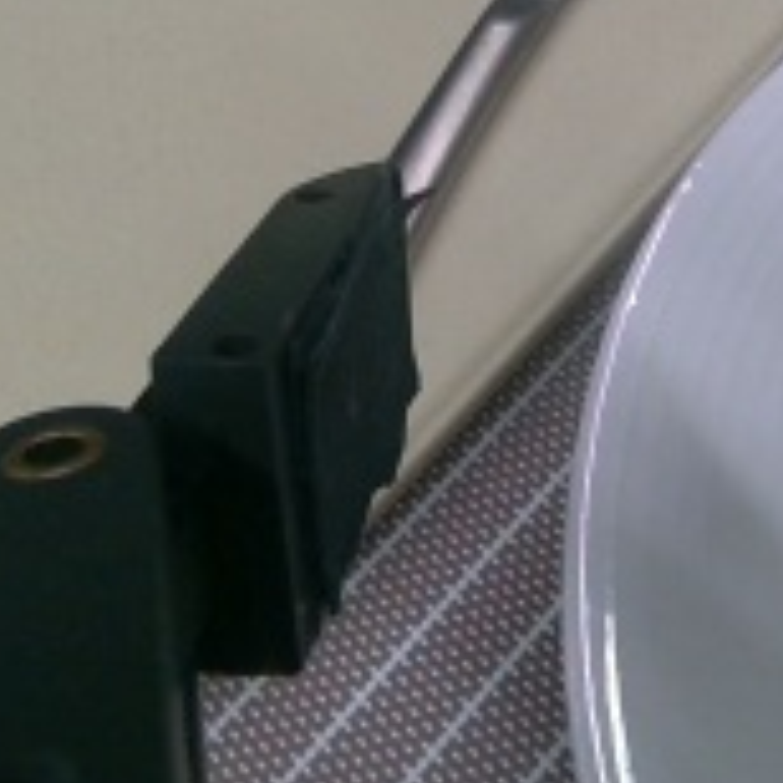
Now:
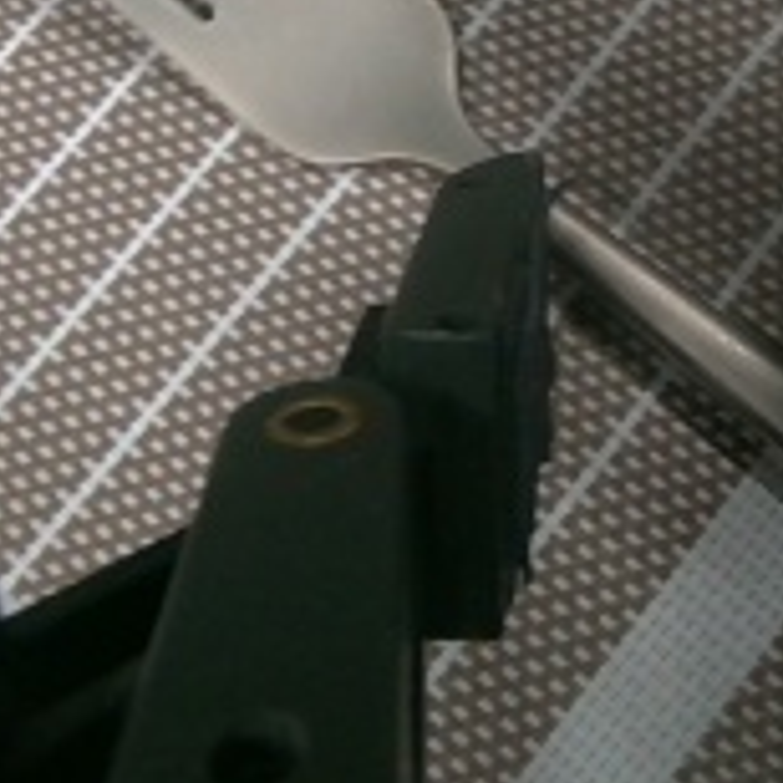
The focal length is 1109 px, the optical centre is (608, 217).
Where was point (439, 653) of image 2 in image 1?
on the gripper
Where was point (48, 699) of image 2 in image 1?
on the gripper
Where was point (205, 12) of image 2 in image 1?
out of view
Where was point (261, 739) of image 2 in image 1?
on the gripper
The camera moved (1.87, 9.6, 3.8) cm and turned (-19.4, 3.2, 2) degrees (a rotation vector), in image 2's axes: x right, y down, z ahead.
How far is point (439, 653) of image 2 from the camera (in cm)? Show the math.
Same point in image 1: it moves with the camera, so can't triangulate
Depth ~ 10.6 cm
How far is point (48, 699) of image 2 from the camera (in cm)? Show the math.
Same point in image 1: it moves with the camera, so can't triangulate
Depth ~ 6.2 cm
